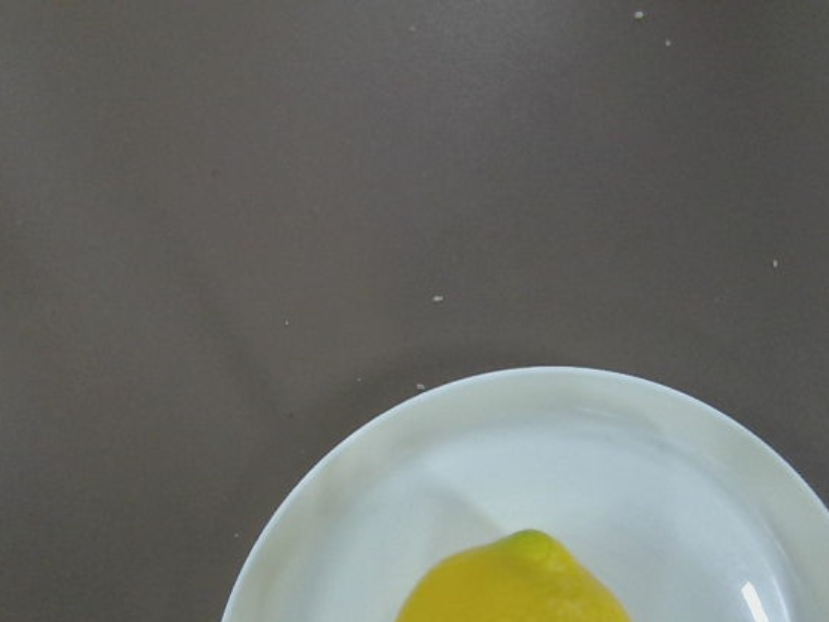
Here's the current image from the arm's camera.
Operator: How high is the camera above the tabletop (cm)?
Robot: about 21 centimeters
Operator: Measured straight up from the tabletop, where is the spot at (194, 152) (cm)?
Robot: about 0 centimeters
